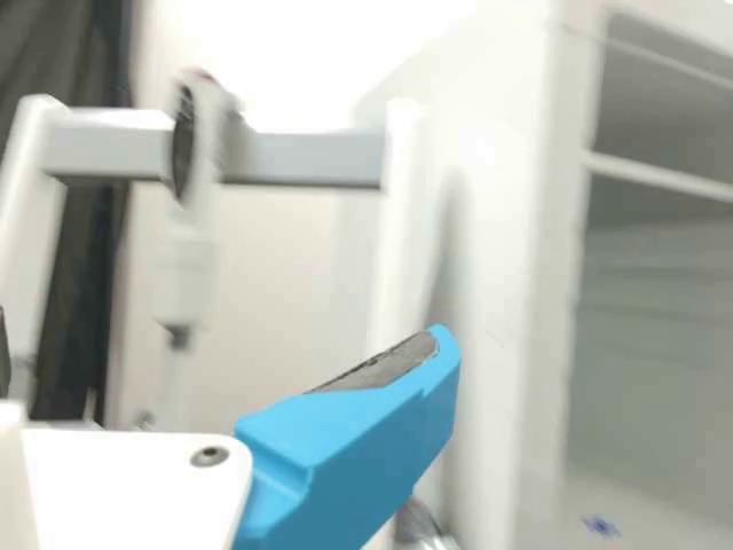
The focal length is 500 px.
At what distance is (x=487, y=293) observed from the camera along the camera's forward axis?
0.317 m

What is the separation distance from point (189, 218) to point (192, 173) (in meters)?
0.029

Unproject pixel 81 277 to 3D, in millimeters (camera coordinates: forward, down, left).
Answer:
(1284, 8, 736)

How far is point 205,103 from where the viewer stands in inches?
12.70

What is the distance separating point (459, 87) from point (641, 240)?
1.002 feet

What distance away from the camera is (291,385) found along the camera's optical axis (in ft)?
3.858

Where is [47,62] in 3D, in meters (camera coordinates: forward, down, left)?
(1.108, -0.467, 0.710)

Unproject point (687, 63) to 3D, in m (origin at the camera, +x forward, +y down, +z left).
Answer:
(0.354, -0.148, -0.222)

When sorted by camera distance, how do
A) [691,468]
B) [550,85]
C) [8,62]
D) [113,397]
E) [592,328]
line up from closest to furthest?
[550,85] → [691,468] → [592,328] → [8,62] → [113,397]

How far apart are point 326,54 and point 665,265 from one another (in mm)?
891

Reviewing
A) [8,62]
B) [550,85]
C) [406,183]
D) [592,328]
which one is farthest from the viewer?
[8,62]

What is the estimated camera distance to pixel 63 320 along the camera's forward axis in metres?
1.272

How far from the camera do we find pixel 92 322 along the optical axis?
127.9cm

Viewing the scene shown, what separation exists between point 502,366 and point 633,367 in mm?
319

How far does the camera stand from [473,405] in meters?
0.322

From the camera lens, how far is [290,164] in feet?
1.126

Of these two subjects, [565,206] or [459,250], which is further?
[459,250]

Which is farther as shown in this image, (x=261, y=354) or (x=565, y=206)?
(x=261, y=354)

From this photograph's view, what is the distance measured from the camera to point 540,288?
28.4 centimetres

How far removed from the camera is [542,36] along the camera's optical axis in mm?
289

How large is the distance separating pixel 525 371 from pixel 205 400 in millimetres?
1065

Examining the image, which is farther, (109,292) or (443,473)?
(109,292)

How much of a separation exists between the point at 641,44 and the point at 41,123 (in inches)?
16.70
